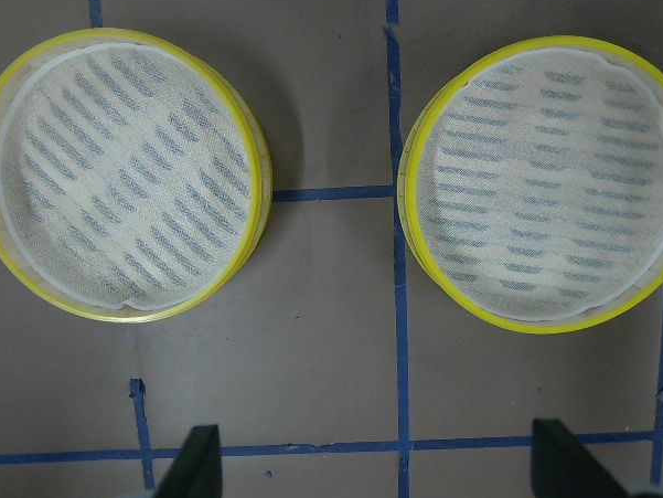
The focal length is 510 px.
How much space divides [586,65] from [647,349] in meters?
0.258

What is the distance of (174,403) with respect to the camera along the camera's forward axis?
48.1 centimetres

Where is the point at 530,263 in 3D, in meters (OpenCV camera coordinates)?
(0.164, 0.012, 0.423)

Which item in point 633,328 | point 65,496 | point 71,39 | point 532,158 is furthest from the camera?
point 65,496

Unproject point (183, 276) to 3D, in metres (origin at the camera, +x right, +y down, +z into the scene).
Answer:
(-0.123, 0.023, 0.429)

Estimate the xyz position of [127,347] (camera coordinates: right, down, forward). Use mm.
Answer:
(-187, 90, 472)

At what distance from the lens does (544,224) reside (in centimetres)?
41.7

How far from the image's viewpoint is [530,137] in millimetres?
405

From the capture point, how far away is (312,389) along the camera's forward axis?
0.475m

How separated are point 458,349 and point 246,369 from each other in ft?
0.637

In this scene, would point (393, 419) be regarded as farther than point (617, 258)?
Yes

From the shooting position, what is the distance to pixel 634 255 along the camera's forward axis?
1.365 feet

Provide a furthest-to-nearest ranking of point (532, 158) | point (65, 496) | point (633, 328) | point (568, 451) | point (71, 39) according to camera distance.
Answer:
point (65, 496), point (633, 328), point (532, 158), point (71, 39), point (568, 451)

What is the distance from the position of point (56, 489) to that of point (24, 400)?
0.316ft

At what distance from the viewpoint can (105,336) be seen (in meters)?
0.470

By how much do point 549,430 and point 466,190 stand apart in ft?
0.975

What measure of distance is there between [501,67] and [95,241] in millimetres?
353

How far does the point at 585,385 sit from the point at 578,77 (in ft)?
0.890

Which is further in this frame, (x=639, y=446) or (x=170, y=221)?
(x=639, y=446)

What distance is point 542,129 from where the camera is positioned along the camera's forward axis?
1.324 ft

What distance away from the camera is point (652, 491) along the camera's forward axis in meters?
0.485

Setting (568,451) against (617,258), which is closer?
(568,451)

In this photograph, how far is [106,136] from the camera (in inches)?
16.20
